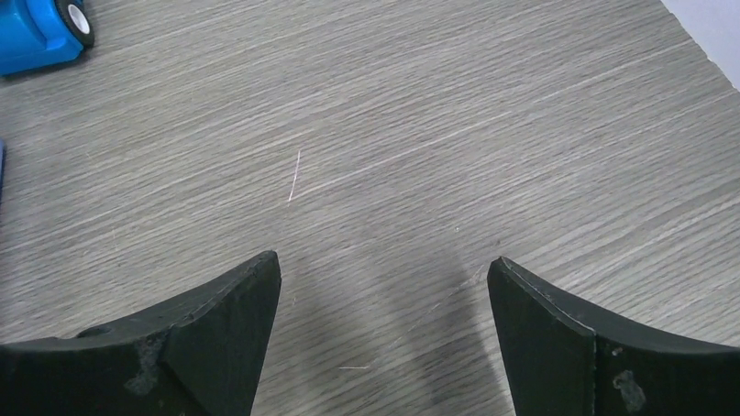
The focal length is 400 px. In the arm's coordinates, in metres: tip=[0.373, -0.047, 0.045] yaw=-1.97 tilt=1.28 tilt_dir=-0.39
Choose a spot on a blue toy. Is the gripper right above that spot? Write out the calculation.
Blue toy: pixel (37, 33)
Going straight down, the gripper lands at: (386, 285)
Offset right in the picture ≈ -0.176 m
Offset up in the picture ≈ 0.122 m
Picture right, in the arm's axes = (cos(yaw), sin(yaw)) = (cos(-1.97), sin(-1.97)) = (-0.389, -0.921)
Picture up, in the arm's axes = (-sin(yaw), cos(yaw)) = (0.921, -0.389)
Move = offset right · picture right + offset up · picture up = -0.176 · (-0.389, -0.921) + 0.122 · (0.921, -0.389) = (0.181, 0.115) m
Goal = tip + move = (0.373, -0.047) + (0.181, 0.115) = (0.554, 0.068) m
Distance to move = √(0.181² + 0.115²) = 0.214 m
Lined up (within 0.02 m)? 0.214 ≥ 0.02, so no
